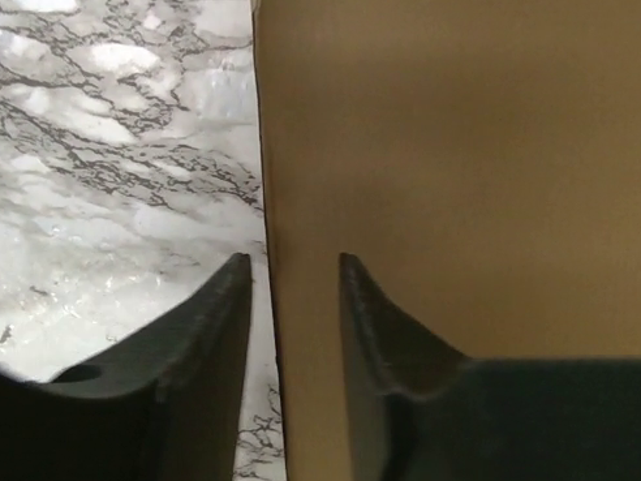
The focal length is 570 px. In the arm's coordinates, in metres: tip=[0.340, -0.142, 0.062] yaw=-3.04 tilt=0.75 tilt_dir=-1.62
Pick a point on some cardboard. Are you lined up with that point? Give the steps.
Cardboard: pixel (549, 54)
Where the gripper would land if lowered straight down: (281, 231)
Offset right in the picture ≈ 0.093 m
Offset up in the picture ≈ 0.060 m
Picture right, in the arm's axes = (cos(yaw), sin(yaw)) = (cos(-3.04), sin(-3.04)) = (-0.995, -0.101)
Picture up, in the arm's axes = (-sin(yaw), cos(yaw)) = (0.101, -0.995)
Move = offset right × picture right + offset up × picture up = 0.093 × (-0.995, -0.101) + 0.060 × (0.101, -0.995) = (-0.086, -0.069) m
New position = tip + move = (0.340, -0.142) + (-0.086, -0.069) = (0.254, -0.211) m
Distance to move = √((-0.086)² + (-0.069)²) = 0.110 m
Lined up (within 0.02 m)? 0.110 ≥ 0.02, so no
